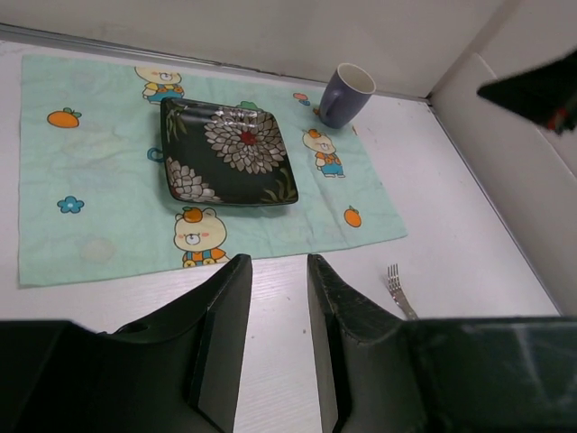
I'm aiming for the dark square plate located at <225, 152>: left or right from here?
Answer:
It's left for the dark square plate located at <225, 152>.
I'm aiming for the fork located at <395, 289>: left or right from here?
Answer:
It's right for the fork located at <395, 289>.
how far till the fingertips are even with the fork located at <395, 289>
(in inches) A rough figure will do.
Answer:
Close to 7 in.
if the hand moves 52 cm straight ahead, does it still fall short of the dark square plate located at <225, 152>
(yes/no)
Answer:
no
